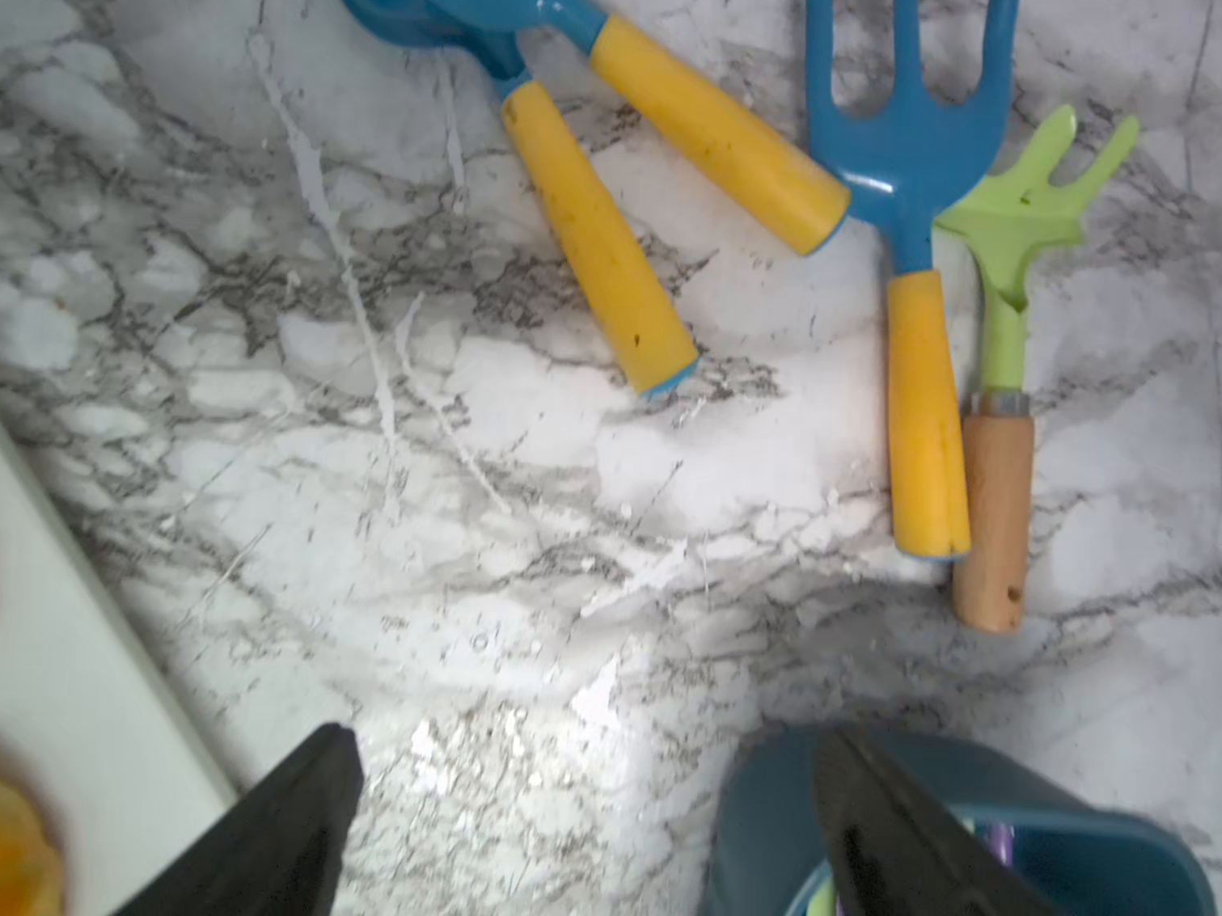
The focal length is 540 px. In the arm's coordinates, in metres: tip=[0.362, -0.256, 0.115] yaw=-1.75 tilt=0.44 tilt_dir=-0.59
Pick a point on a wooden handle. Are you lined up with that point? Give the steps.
Wooden handle: at (996, 491)
Where the gripper would land: (523, 567)
Offset right in the picture ≈ 0.176 m
Offset up in the picture ≈ 0.025 m
Picture right, in the arm's axes = (cos(yaw), sin(yaw)) = (cos(-1.75), sin(-1.75)) = (-0.178, -0.984)
Picture up, in the arm's axes = (-sin(yaw), cos(yaw)) = (0.984, -0.178)
Move = offset right × picture right + offset up × picture up = 0.176 × (-0.178, -0.984) + 0.025 × (0.984, -0.178) = (-0.007, -0.178) m
New position = tip + move = (0.362, -0.256) + (-0.007, -0.178) = (0.355, -0.434) m
Length of the move = √((-0.007)² + (-0.178)²) = 0.178 m
Lined up (within 0.02 m)? 0.178 ≥ 0.02, so no
